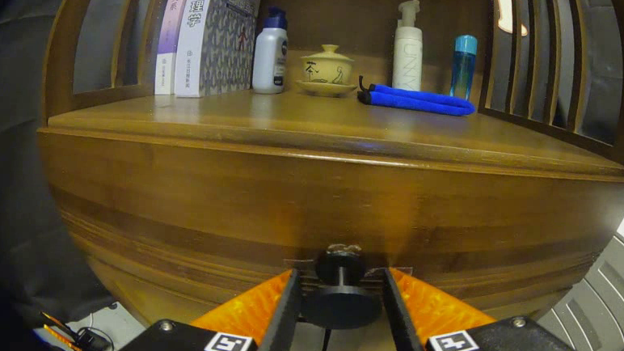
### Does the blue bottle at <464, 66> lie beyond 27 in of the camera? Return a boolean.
False

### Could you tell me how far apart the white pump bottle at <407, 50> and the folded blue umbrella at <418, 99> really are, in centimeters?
11.0 cm.

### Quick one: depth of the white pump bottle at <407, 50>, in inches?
12.6 in.

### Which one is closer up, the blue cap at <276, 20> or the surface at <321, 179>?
The surface at <321, 179>.

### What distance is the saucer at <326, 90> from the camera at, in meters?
0.324 m.

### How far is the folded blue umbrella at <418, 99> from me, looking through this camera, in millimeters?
280 mm.

